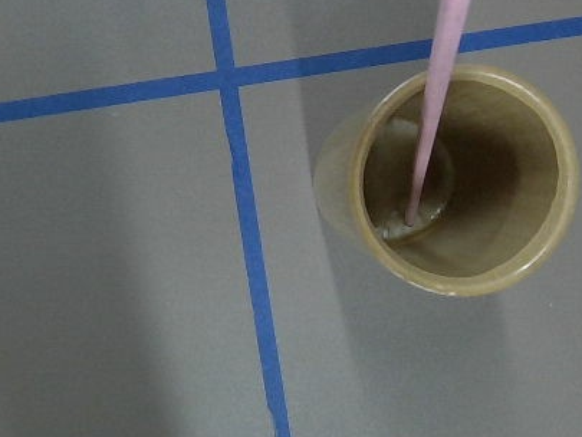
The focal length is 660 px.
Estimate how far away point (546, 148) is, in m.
0.24
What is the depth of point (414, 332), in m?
0.36
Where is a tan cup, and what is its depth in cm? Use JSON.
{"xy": [500, 191], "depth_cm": 28.9}
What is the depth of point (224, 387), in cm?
36.2
